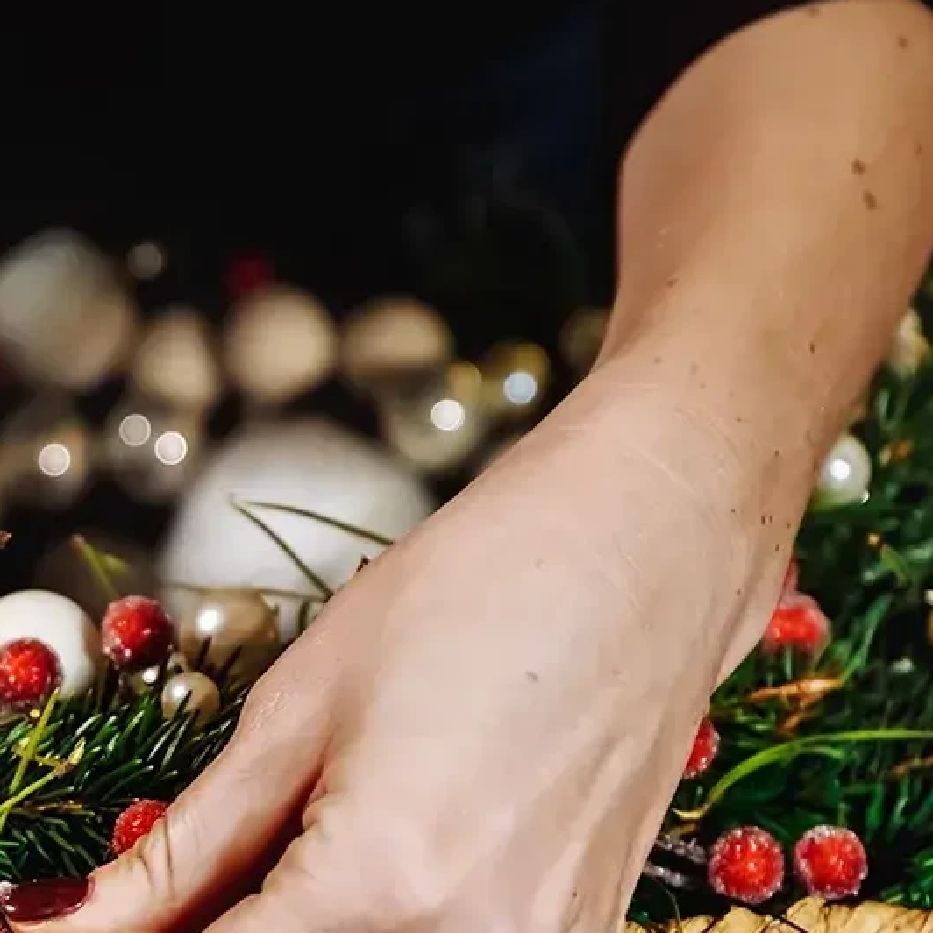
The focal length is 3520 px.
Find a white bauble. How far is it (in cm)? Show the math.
Pixel: (300, 486)
Endpoints: (160, 549), (418, 477)
Size in pixels = sqrt((418 - 160)^2 + (549 - 477)^2) = 268 px
Physical size: about 4.8 cm
Distance = focal length * physical size / size in pixels = 3520 * 4.8 / 268 = 63.0 cm
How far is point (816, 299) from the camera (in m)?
0.547
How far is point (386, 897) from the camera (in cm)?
46.8
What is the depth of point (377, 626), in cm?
48.4
